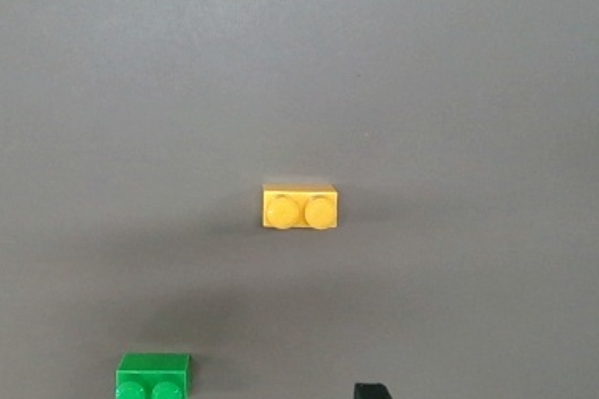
For the yellow block seen at column 297, row 205 versus the green brick seen at column 156, row 379 in the camera frame, the vertical direction is up.
Moving the yellow block seen at column 297, row 205 over to the green brick seen at column 156, row 379 requires a horizontal shift in the frame to the left.
